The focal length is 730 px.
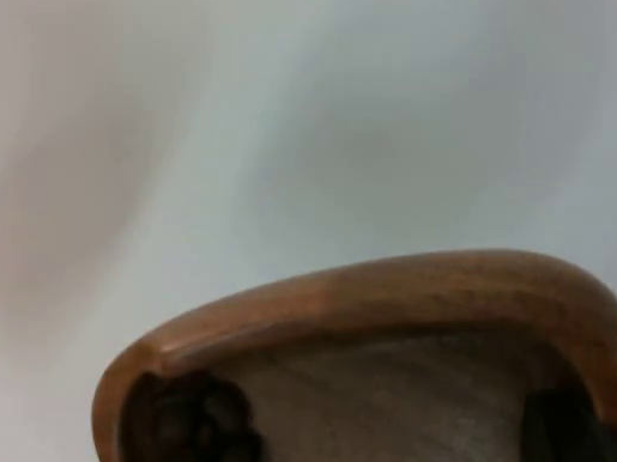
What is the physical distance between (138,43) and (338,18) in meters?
0.072

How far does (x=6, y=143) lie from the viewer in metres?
0.273

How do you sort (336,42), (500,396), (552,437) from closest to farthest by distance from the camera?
(552,437)
(500,396)
(336,42)

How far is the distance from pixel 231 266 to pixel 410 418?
0.453 ft

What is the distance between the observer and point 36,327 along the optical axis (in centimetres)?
27.0

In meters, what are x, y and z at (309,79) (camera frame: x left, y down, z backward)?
(0.000, -0.053, -0.255)

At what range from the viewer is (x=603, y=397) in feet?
0.356

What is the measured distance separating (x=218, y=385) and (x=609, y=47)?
0.592 ft

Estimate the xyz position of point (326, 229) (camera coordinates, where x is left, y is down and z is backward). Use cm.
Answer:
(-0.6, -0.1, -25.3)

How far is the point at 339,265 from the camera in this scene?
0.833 ft

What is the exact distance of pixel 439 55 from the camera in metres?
0.248

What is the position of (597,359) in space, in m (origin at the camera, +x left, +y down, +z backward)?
(-0.043, 0.019, -0.107)

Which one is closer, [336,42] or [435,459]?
[435,459]

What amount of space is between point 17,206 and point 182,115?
0.070 metres

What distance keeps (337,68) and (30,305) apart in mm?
140

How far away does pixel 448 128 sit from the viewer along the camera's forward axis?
24.7cm

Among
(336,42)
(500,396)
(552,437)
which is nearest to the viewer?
(552,437)

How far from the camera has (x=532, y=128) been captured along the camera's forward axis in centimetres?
24.3

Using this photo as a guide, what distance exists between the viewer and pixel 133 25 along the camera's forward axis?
265mm

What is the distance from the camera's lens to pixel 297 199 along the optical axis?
25.5cm

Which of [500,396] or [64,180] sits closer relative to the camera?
[500,396]

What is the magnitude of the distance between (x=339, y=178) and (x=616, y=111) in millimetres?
93
